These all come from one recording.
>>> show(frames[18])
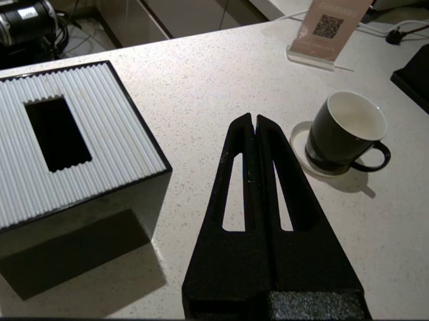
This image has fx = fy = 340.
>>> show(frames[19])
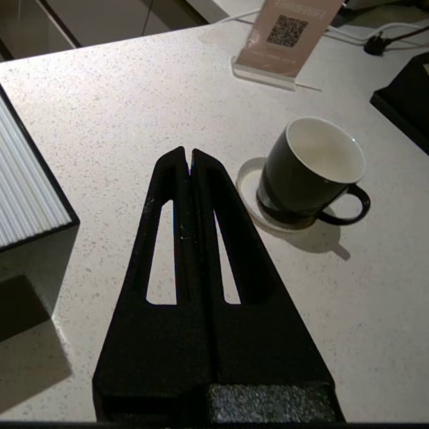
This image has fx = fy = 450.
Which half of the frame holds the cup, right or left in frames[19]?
Right
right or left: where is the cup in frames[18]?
Right
